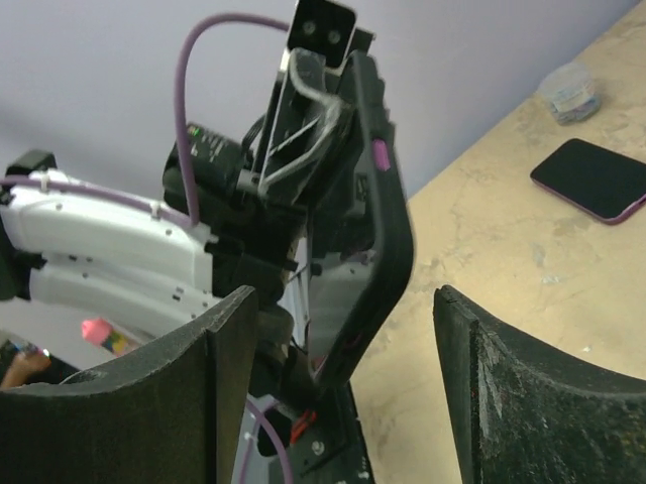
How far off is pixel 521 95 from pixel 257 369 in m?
0.58

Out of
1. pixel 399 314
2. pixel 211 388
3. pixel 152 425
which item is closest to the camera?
pixel 152 425

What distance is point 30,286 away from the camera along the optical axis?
42.6cm

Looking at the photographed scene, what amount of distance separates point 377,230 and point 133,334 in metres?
0.76

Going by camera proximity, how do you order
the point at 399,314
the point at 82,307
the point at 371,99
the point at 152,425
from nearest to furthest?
the point at 152,425, the point at 371,99, the point at 82,307, the point at 399,314

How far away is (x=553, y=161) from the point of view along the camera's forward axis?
50.4cm

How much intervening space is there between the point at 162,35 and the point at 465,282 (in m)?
0.51

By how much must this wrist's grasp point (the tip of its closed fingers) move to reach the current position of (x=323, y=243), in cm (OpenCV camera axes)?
(-0.7, -1.7, 4.0)

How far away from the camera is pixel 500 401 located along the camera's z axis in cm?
8.1

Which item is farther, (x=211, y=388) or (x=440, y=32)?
(x=440, y=32)

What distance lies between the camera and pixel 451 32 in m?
0.64

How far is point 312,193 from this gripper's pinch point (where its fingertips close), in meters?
0.09

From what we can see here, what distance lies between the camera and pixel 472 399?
10.0 centimetres

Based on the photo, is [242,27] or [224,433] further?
[242,27]

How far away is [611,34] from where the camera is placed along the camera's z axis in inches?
24.10

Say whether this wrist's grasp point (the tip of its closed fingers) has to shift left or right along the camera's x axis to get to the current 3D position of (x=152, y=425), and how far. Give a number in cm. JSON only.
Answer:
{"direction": "left", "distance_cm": 3.5}

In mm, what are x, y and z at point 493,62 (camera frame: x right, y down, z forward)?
(262, -277, 659)

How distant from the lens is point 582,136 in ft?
1.68

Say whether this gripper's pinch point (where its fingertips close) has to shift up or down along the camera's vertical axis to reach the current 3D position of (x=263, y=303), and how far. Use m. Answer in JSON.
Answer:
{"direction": "down", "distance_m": 0.035}

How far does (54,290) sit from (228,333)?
1.288 ft

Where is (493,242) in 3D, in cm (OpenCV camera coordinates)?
(20.0, 0.1, 50.4)

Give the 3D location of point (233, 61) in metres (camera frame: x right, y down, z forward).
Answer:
(-0.124, -0.253, 0.624)

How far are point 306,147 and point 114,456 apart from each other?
0.18m

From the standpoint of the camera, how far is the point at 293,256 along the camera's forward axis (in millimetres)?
378

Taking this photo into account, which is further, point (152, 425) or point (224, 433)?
point (224, 433)

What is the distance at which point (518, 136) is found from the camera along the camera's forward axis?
608 mm

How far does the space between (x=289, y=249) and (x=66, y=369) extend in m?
1.54
